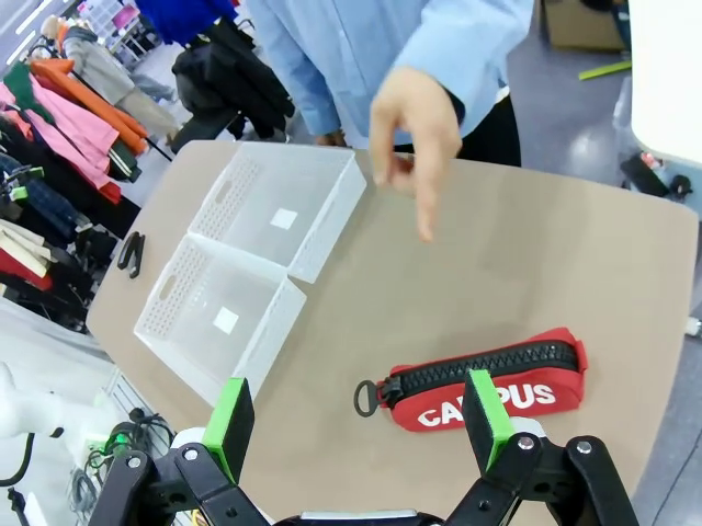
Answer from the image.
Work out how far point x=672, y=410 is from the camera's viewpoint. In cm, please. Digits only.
93

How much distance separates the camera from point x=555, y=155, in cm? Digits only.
150

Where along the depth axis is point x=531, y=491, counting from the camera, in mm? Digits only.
91

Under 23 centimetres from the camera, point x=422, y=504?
No.

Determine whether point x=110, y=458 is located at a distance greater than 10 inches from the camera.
Yes.

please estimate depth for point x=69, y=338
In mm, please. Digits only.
2020

